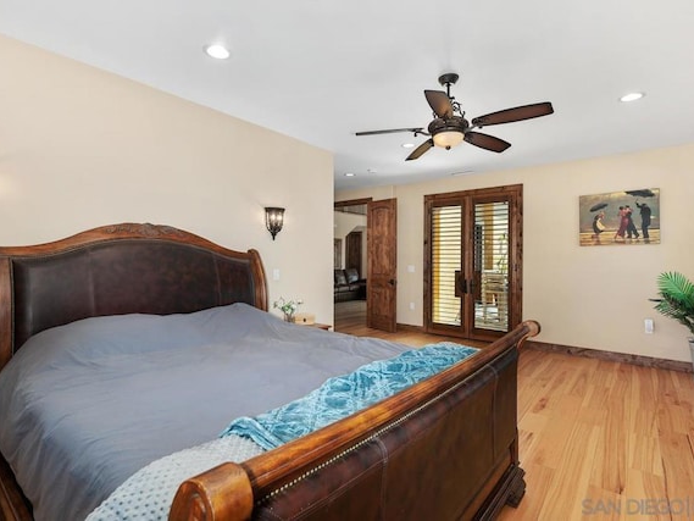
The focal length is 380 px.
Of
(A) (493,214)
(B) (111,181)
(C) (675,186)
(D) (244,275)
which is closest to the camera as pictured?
(B) (111,181)

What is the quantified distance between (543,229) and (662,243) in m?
1.30

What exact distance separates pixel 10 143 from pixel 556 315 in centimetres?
584

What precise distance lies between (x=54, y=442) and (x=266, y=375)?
2.79 feet

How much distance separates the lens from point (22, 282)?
2261 millimetres

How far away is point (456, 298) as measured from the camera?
6102 millimetres

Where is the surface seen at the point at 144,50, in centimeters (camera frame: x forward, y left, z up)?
(247, 131, 135)

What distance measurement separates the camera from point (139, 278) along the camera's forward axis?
273 cm

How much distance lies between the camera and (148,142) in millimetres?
2958

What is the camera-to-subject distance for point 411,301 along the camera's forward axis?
260 inches

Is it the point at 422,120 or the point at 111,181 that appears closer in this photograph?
the point at 111,181

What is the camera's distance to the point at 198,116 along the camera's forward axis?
129 inches

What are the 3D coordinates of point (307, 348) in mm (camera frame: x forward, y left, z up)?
(2463, 252, -568)

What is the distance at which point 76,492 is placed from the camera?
1126 millimetres

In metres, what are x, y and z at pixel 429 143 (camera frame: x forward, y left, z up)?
(2.91, -0.63, 0.89)

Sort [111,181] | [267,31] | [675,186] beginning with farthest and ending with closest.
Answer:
[675,186], [111,181], [267,31]

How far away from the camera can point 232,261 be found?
3.36 metres

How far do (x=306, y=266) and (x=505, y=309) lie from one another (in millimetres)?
3197

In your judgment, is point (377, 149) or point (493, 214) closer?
point (377, 149)

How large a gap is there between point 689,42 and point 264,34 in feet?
8.41

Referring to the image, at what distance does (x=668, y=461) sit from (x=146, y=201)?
3992 millimetres

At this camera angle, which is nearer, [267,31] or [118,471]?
[118,471]

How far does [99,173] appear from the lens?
270 cm
